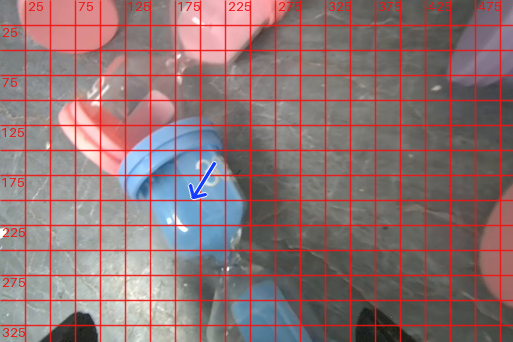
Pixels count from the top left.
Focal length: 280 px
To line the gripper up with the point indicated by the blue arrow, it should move 1.2 centimetres to the left and 3.4 centimetres up.
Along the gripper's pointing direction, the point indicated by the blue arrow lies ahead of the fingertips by 2.1 centimetres.
